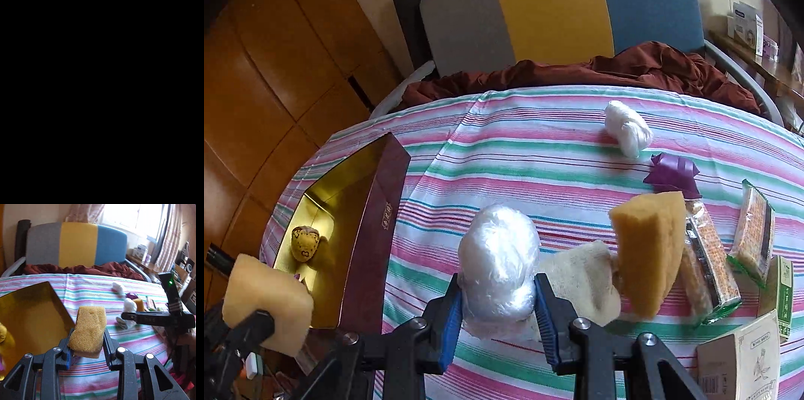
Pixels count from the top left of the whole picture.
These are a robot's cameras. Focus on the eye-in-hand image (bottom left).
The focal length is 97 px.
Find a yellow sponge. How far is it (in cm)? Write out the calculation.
Location: (89, 330)
Opposite edges: (74, 327), (103, 334)
Apparent size = sqrt((103 - 74)**2 + (334 - 327)**2) = 30 px
Real size ~ 3.2 cm
Distance from the camera = focal length * real size / apparent size = 97 * 3.2 / 30 = 10.3 cm
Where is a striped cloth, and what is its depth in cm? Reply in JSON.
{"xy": [89, 288], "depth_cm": 42.1}
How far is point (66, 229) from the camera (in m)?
0.739
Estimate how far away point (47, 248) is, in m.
0.798
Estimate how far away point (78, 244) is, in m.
0.837
